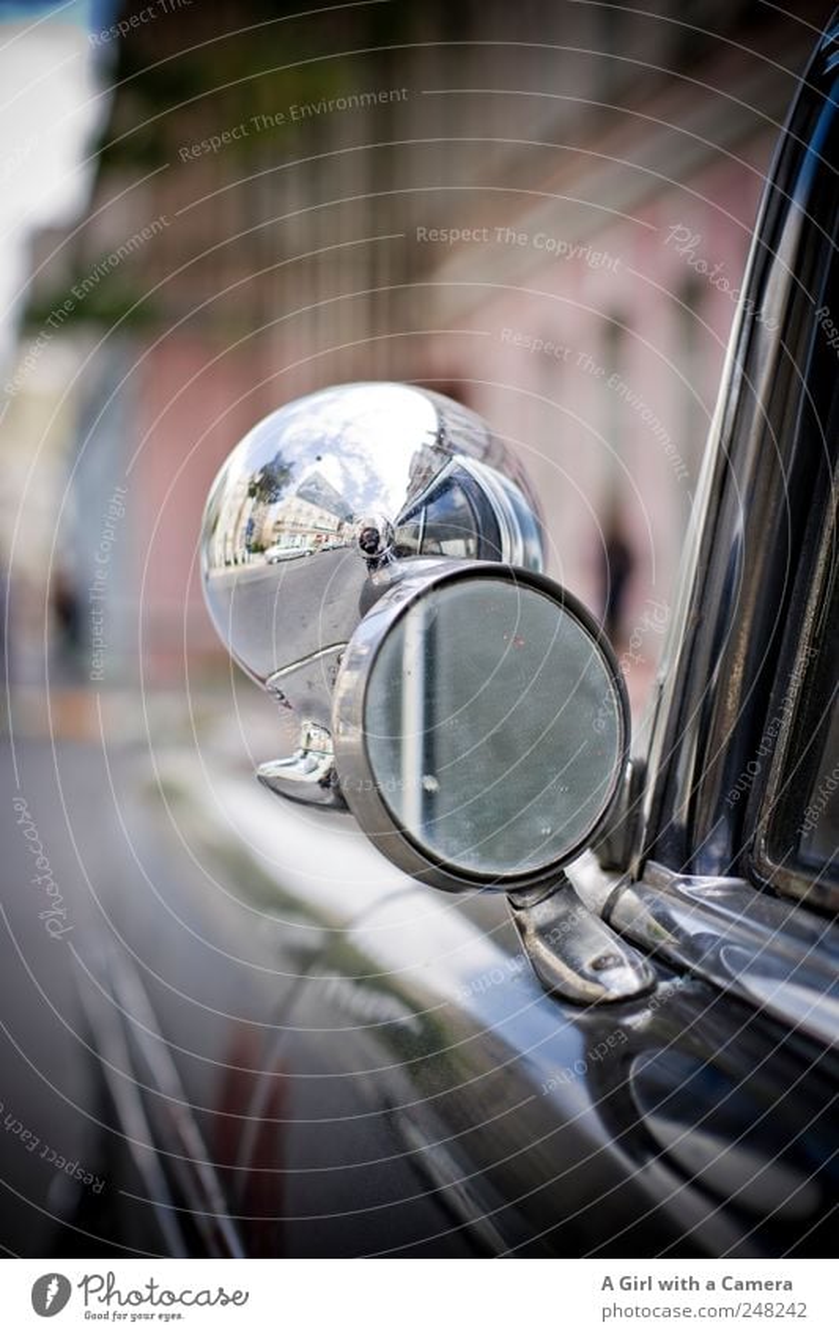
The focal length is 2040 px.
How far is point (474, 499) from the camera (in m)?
0.844
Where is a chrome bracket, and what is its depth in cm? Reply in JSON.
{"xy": [576, 948], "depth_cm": 80.2}
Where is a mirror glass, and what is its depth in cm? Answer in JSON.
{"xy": [493, 726], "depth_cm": 73.6}
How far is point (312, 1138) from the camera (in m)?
0.841
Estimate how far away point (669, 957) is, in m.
0.843
